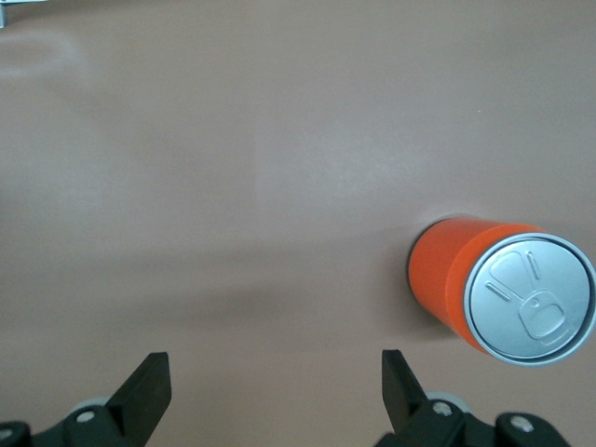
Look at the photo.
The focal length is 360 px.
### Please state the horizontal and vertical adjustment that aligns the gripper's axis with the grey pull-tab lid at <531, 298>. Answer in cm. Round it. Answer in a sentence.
It's 29 cm right and 6 cm down in the gripper's frame.

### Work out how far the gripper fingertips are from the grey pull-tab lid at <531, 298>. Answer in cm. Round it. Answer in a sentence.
Measured from the fingertips, the grey pull-tab lid at <531, 298> is 39 cm away.

